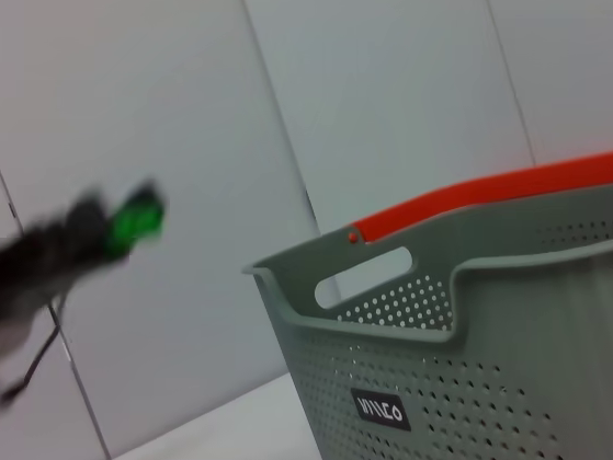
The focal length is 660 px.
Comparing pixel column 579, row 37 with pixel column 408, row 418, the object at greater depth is pixel column 579, row 37.
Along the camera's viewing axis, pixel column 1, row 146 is 80 centimetres out.
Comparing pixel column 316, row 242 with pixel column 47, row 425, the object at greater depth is pixel column 47, row 425.
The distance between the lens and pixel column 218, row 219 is 90 centimetres.
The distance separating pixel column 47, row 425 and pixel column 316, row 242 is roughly 44 centimetres.
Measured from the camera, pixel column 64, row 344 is 82 centimetres away.
